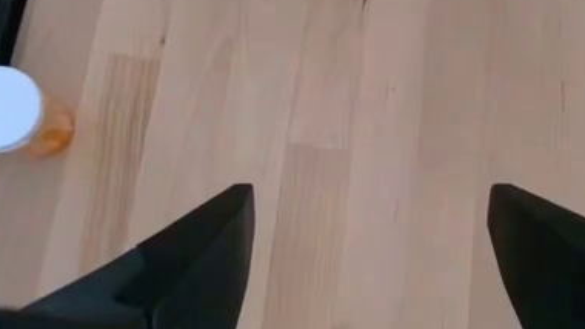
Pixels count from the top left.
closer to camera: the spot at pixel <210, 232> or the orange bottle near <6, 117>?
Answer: spot at pixel <210, 232>
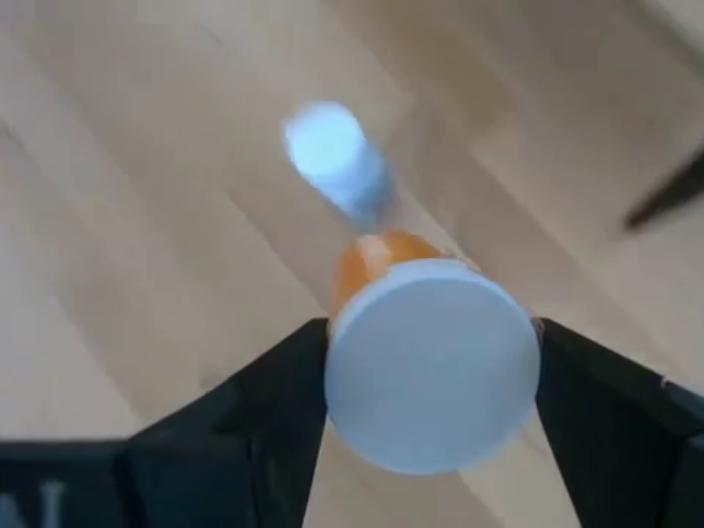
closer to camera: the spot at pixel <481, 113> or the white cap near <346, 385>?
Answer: white cap near <346, 385>
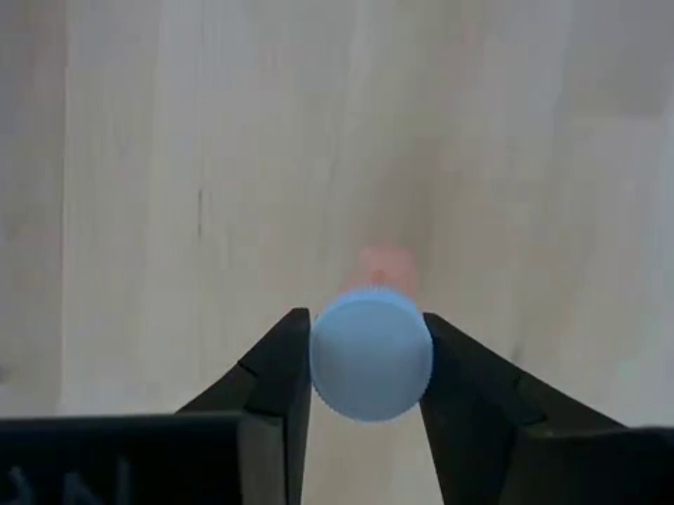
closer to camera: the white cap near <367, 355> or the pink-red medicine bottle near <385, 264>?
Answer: white cap
